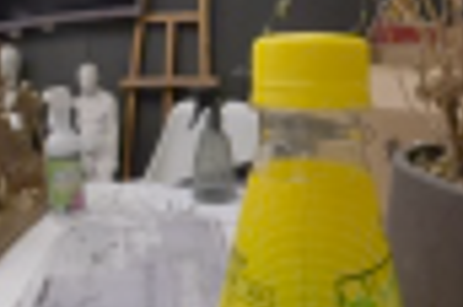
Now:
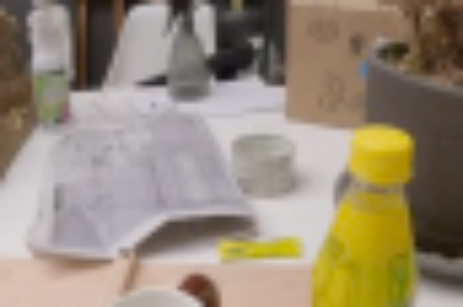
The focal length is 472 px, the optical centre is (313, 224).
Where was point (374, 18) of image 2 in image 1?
[411, 119]
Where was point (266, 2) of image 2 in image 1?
hidden
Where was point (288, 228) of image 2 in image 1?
out of view
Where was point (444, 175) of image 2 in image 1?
out of view
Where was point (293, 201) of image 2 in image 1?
out of view
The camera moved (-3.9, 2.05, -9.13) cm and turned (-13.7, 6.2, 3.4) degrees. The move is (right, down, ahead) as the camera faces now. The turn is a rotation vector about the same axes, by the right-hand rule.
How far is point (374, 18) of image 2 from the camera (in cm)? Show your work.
Same point in image 1: (411, 119)
Lens distortion: too large to triangulate
Depth ~ 69.7 cm
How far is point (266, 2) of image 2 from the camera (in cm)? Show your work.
Same point in image 1: hidden, so can't triangulate
Depth ~ 193.9 cm
